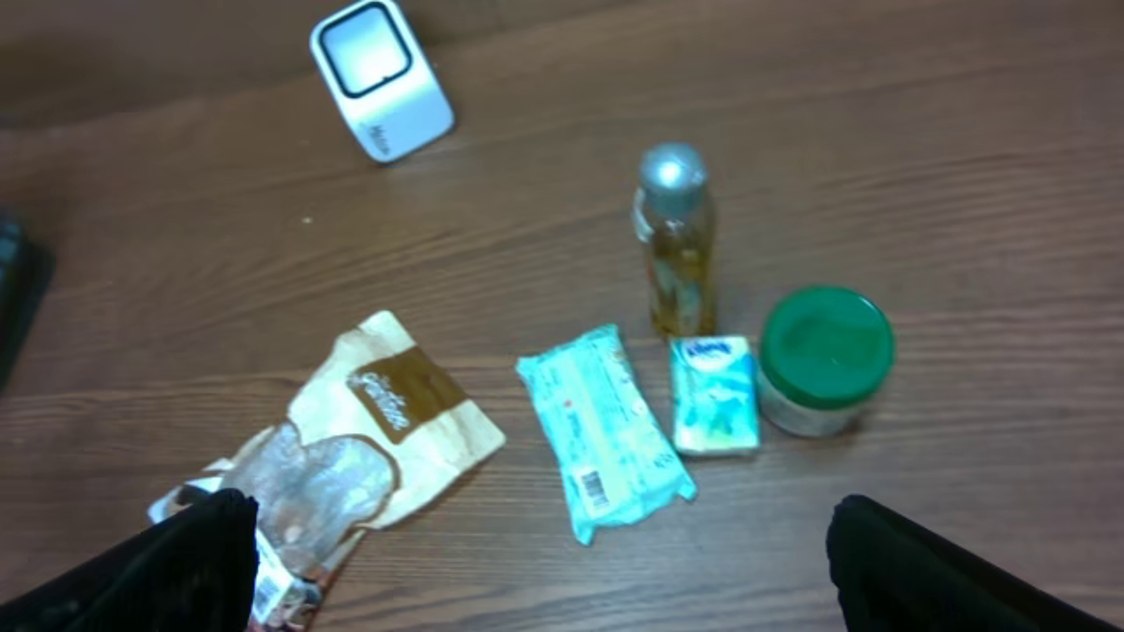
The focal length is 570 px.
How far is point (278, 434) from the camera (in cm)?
41.1
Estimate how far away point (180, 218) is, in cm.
59.4
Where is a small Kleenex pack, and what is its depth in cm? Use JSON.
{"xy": [626, 476], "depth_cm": 35.2}
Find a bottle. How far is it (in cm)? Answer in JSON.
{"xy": [673, 208], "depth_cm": 28.1}
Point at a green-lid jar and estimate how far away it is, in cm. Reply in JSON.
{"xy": [826, 353], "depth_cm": 29.7}
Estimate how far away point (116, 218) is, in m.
0.619
